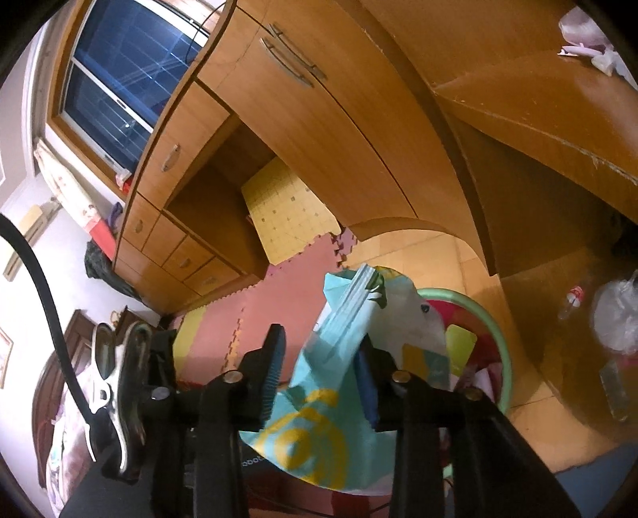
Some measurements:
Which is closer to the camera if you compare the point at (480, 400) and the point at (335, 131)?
The point at (480, 400) is closer.
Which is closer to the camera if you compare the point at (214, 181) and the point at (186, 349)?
The point at (214, 181) is closer.
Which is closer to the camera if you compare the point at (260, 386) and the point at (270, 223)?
The point at (260, 386) is closer.
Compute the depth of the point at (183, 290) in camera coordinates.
That's 1.61 m.
